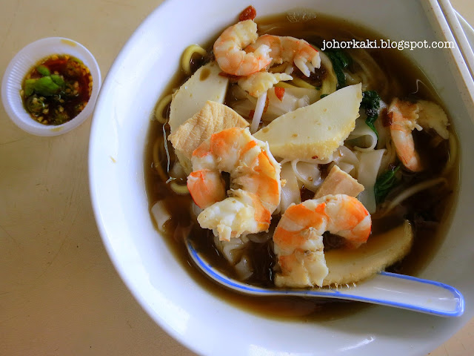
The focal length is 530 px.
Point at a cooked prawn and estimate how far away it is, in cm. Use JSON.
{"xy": [244, 184], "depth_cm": 23.4}
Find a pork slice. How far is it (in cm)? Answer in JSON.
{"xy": [203, 130], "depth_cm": 25.5}
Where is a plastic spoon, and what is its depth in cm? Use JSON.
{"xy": [361, 292], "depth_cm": 25.4}
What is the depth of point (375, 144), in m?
0.271
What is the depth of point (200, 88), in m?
0.270
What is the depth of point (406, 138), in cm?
26.7
